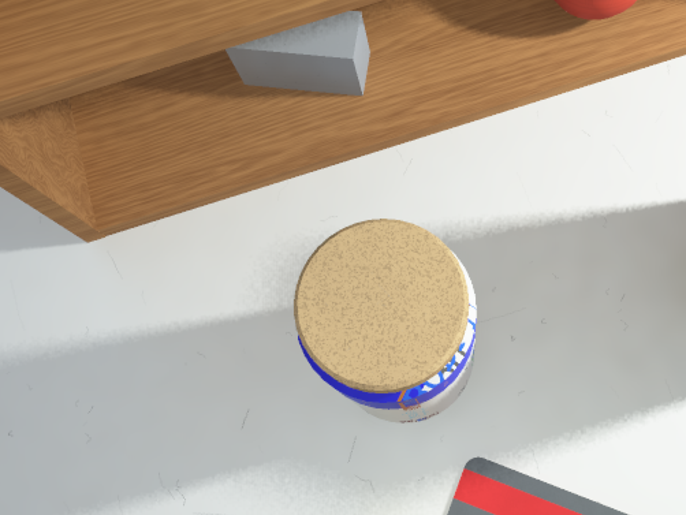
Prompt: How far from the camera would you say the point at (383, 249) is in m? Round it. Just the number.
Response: 0.35

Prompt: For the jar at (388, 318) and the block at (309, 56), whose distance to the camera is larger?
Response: block

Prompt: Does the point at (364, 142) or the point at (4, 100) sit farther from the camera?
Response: point at (364, 142)

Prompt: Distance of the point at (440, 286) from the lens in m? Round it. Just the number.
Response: 0.34

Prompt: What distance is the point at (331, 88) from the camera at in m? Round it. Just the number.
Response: 0.52

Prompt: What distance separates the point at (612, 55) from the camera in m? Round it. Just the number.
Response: 0.50

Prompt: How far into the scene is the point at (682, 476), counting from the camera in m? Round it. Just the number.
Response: 0.44

